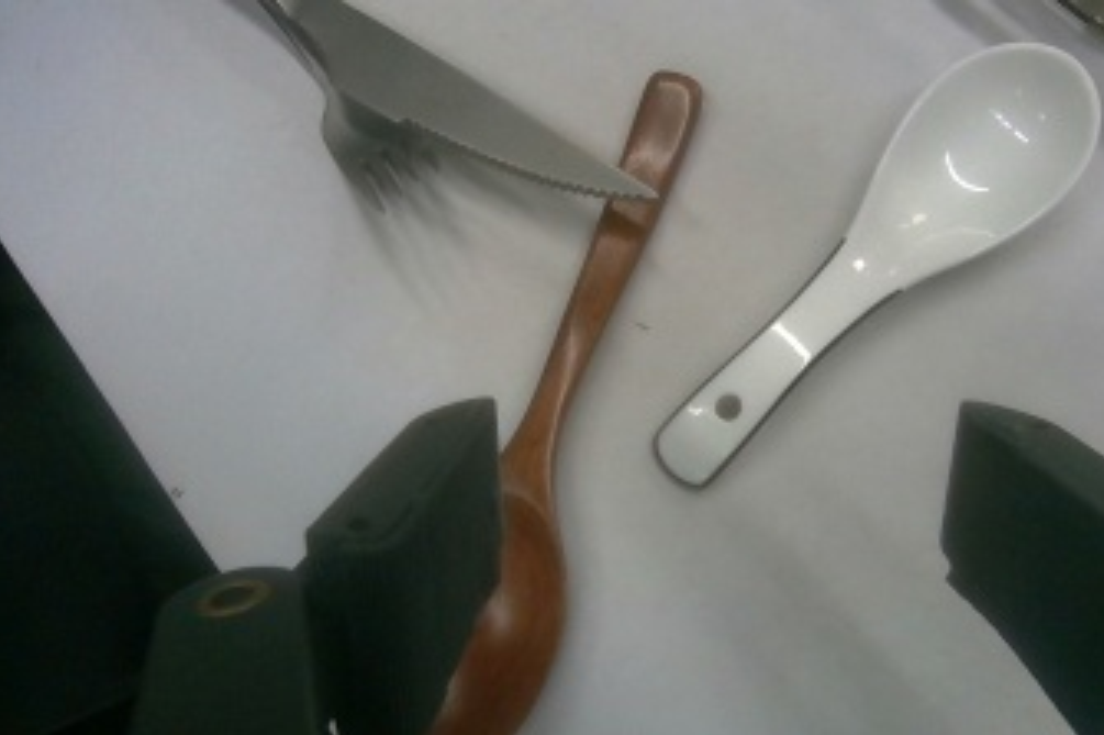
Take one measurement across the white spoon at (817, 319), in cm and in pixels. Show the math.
True span ≈ 13.7 cm
Edge pixels: (670, 468), (1075, 62)
Apparent span = √((1075 - 670)² + (468 - 62)²) = 573 px
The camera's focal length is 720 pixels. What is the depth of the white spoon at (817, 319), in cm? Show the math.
Distance from the camera = focal length · true span / apparent span = 720 · 13.7 / 573 = 17.2 cm
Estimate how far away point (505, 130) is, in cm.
17.8
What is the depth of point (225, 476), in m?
0.176
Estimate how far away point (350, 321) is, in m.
0.185
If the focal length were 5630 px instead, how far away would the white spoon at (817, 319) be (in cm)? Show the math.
Distance from the camera = focal length · true span / apparent span = 5630 · 13.7 / 573 = 134.6 cm
